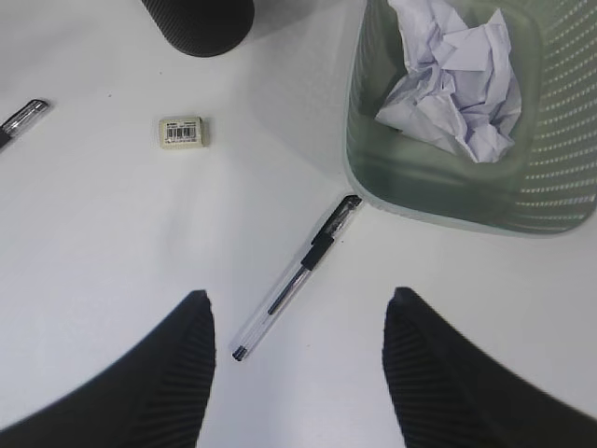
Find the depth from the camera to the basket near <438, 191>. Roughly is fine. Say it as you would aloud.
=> three hundred fifty millimetres
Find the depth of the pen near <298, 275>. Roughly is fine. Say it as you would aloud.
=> three hundred forty-nine millimetres
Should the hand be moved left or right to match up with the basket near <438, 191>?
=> right
